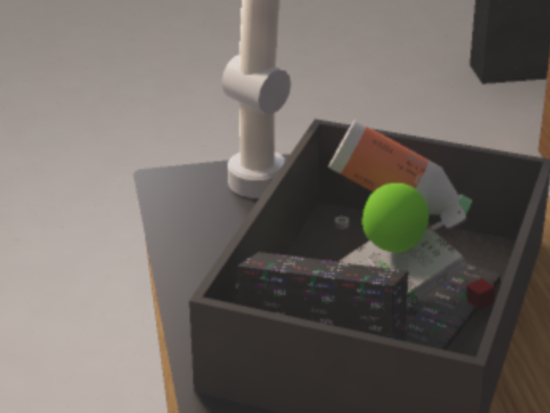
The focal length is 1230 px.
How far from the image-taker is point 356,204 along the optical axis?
5.218 feet

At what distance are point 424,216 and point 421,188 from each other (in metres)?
0.06

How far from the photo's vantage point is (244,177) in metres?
1.60

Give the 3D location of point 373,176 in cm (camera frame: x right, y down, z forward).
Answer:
(11.2, -3.4, 140.0)

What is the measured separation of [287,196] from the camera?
4.825 feet

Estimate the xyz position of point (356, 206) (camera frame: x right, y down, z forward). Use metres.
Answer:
(0.105, 0.000, 1.592)

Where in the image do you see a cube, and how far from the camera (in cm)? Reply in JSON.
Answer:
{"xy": [480, 294], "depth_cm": 138.6}

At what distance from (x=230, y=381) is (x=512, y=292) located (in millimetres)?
308

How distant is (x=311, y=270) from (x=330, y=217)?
0.32m

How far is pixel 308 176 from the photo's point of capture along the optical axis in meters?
1.54

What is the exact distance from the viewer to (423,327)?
4.509 ft

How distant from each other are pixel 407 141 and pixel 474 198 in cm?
11.0

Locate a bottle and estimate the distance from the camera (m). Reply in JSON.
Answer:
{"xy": [394, 166], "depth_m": 1.395}

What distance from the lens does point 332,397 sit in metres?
1.24

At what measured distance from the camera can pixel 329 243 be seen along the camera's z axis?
153.0 cm

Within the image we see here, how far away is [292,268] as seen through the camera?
4.167 feet
